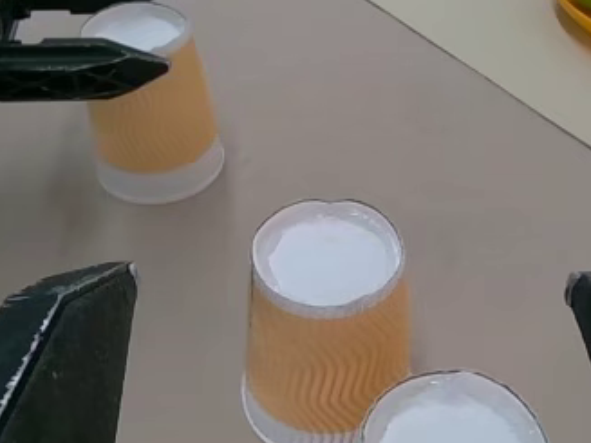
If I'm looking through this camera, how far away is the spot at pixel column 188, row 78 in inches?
around 14.6 inches
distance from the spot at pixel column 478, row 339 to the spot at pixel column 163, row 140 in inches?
around 7.4 inches
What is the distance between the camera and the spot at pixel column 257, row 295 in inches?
around 9.7 inches
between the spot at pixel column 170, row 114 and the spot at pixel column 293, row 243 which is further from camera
the spot at pixel column 170, row 114
